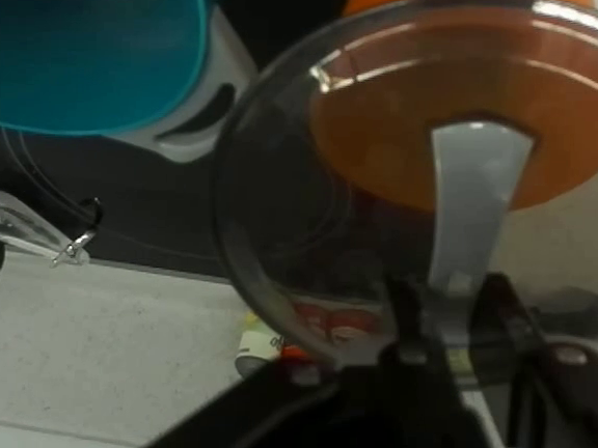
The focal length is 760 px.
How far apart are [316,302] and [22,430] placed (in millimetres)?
384

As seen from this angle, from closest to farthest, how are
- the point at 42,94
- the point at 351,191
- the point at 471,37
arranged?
the point at 471,37 → the point at 351,191 → the point at 42,94

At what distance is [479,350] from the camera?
151mm

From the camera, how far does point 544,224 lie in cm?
15.5

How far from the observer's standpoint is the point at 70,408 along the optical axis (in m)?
0.496

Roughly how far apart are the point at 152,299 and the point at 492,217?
0.411 m

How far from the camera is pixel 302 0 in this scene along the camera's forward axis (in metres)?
0.273

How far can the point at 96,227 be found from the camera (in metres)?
0.444

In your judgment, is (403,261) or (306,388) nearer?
(306,388)

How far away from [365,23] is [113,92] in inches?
4.14

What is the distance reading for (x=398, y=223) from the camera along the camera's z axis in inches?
6.17

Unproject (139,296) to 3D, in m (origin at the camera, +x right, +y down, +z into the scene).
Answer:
(-0.110, 0.050, 0.526)

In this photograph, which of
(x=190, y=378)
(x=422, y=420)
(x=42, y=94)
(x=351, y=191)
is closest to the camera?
(x=422, y=420)

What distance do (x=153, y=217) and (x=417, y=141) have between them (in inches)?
11.97

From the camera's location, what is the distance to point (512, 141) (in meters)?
0.133

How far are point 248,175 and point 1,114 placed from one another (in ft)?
0.342

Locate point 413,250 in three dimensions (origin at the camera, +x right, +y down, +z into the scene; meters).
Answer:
(0.024, 0.006, 0.160)

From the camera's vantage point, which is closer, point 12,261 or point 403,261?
point 403,261

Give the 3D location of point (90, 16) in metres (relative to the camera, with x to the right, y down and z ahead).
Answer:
(-0.062, -0.062, 0.229)

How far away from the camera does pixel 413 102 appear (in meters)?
0.138

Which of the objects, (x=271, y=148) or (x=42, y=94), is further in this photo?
(x=42, y=94)

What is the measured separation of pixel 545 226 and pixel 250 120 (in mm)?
64

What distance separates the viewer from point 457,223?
0.471ft
